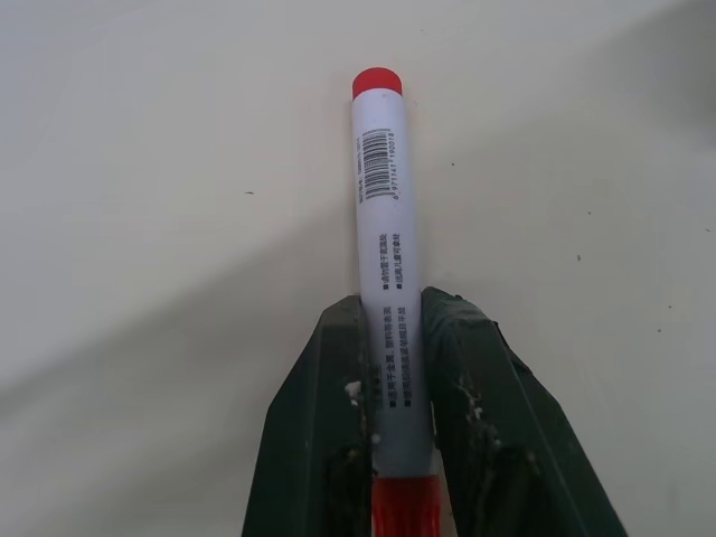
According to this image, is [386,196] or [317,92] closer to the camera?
[386,196]

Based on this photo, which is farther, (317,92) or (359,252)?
(317,92)

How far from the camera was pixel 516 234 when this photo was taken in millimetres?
112

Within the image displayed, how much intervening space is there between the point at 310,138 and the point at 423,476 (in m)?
0.089

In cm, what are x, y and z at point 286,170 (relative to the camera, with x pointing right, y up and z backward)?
(-1.9, 2.7, -11.9)

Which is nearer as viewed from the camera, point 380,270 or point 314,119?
point 380,270

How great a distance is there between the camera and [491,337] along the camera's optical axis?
0.245 ft

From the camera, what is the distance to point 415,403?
0.277 feet

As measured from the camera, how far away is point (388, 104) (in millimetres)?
106

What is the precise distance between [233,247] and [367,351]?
4.8 cm

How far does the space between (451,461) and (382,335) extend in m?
0.027

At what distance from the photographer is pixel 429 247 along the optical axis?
11.2 centimetres

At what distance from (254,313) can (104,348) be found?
3.6 cm

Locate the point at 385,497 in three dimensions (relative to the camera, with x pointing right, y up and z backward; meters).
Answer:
(0.005, -0.043, -0.083)

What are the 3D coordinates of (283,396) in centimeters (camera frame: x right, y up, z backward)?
(-1.1, -1.9, -6.7)

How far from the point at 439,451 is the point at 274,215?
6.8cm

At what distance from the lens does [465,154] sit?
0.119m

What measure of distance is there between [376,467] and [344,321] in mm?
29

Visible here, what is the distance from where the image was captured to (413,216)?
101mm

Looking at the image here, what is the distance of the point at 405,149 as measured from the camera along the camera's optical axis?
105mm

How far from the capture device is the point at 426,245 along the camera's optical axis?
11.2cm
